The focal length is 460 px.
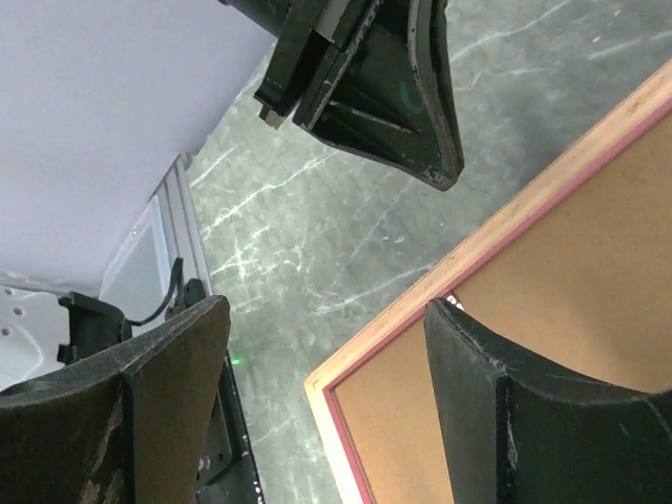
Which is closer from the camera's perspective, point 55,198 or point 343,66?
point 343,66

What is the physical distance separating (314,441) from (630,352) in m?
0.220

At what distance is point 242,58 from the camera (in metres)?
0.526

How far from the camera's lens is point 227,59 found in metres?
0.520

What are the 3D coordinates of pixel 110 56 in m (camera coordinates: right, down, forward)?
(-0.236, -0.205, 0.478)

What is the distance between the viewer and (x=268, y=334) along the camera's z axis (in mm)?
397

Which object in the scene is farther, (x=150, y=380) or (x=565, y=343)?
(x=565, y=343)

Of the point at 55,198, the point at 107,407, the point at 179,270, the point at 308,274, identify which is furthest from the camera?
the point at 55,198

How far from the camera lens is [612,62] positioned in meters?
0.239

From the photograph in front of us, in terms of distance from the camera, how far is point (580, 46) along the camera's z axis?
0.253 metres

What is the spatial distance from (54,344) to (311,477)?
0.204 metres

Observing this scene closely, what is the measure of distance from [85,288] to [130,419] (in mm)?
730

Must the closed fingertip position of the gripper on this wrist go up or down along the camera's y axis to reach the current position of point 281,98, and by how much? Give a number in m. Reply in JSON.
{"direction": "up", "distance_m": 0.084}

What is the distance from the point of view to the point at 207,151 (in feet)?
1.827

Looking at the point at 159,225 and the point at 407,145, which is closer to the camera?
the point at 407,145

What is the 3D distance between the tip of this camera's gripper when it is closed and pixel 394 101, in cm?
10.7

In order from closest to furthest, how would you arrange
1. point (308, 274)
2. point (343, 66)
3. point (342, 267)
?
point (343, 66)
point (342, 267)
point (308, 274)

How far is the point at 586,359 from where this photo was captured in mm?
208

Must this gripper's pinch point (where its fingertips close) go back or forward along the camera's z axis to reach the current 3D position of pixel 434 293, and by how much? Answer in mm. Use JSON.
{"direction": "forward", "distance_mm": 114}

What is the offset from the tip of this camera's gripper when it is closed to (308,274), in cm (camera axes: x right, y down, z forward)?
(-2.0, 0.1, 22.8)

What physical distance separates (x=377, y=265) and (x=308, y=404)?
0.119 m

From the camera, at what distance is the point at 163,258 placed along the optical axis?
0.572 meters

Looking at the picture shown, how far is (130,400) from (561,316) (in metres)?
0.202

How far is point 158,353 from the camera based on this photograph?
9.5 centimetres

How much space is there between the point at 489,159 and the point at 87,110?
17.92 inches

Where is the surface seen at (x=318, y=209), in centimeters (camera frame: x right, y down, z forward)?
(-1.5, -3.6, 38.5)

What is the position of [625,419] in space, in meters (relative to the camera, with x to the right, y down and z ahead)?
(0.028, 0.016, 0.044)
